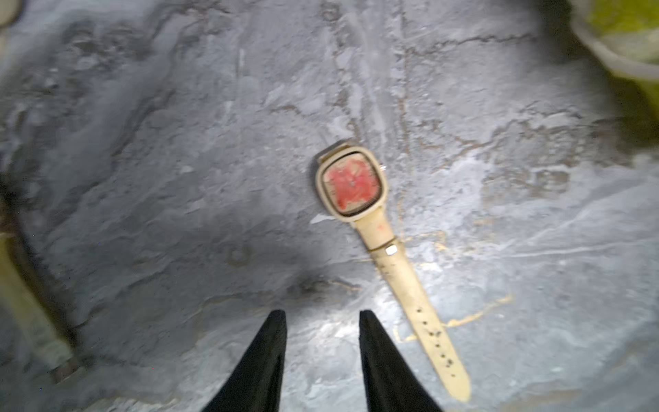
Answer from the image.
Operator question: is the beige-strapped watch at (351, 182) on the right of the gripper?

Yes.

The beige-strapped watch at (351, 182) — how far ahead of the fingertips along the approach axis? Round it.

Around 2 in.

